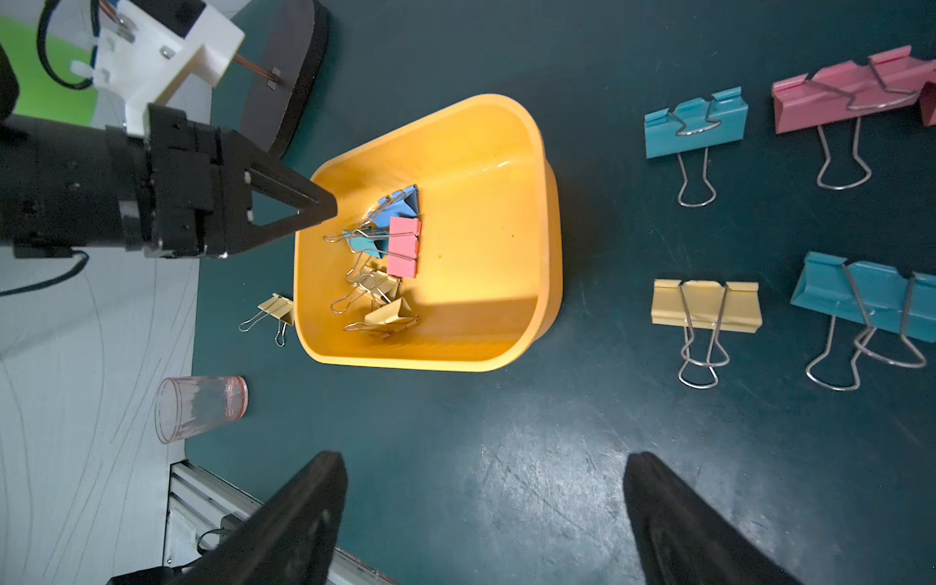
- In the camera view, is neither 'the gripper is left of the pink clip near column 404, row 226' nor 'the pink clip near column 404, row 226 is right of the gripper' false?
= no
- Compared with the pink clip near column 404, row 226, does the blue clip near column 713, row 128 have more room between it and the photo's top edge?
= no
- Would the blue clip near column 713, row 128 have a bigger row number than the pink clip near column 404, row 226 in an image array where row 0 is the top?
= no
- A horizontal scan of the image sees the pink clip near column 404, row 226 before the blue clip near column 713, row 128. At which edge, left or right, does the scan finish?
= right
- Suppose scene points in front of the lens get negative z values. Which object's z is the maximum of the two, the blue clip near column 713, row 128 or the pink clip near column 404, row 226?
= the blue clip
